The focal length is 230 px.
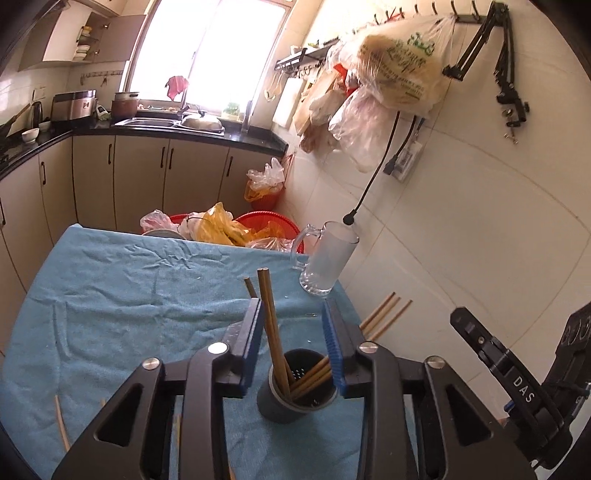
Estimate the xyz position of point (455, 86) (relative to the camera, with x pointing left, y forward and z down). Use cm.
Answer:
(-39.9, 34.2, -39.2)

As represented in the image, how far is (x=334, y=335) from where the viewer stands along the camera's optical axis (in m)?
0.091

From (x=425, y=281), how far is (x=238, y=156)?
120.2 cm

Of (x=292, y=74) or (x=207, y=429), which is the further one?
(x=292, y=74)

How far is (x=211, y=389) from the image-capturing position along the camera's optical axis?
0.187 feet

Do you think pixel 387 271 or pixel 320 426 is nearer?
pixel 320 426

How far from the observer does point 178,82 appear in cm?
111.5

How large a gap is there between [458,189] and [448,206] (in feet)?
0.148

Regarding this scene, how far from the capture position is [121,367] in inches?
8.50

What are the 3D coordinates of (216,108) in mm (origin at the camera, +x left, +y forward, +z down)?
(616, 1507, -1099)

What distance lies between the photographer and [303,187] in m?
1.062

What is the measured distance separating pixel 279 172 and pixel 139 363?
1.079 metres

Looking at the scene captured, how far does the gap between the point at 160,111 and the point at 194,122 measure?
501 mm

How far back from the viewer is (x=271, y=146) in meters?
1.320

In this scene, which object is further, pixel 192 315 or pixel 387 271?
pixel 387 271

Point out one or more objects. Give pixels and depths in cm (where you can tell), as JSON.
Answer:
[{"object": "dark grey utensil cup", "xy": [292, 401]}, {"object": "glass mug", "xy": [327, 259]}, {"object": "blue cloth", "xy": [122, 295], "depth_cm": 30.6}]

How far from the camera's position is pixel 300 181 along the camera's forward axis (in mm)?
1095

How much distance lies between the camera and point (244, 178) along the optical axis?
1.362m
